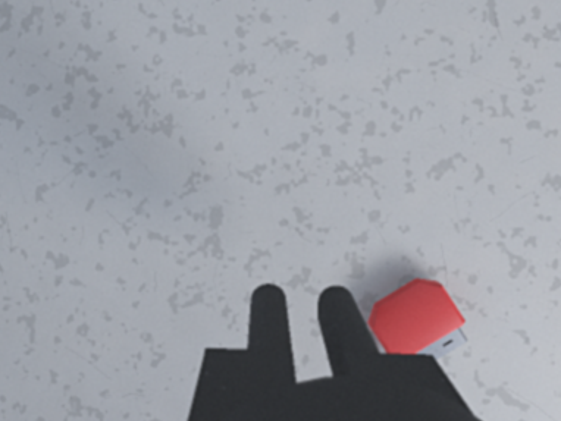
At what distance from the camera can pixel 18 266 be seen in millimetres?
196

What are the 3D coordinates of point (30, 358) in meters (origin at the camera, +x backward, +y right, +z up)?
(-0.201, -0.125, -0.073)

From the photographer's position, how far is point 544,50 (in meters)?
0.184

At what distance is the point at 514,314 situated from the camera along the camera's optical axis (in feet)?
0.647

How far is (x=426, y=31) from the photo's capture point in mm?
183

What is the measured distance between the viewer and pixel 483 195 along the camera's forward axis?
191mm

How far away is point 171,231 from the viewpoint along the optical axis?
194mm

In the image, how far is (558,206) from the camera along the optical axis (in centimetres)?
19.2

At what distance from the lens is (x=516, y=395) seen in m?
0.201

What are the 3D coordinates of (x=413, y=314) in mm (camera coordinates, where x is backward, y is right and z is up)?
(-187, 58, -45)

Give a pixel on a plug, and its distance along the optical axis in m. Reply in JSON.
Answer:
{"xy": [417, 320], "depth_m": 0.188}
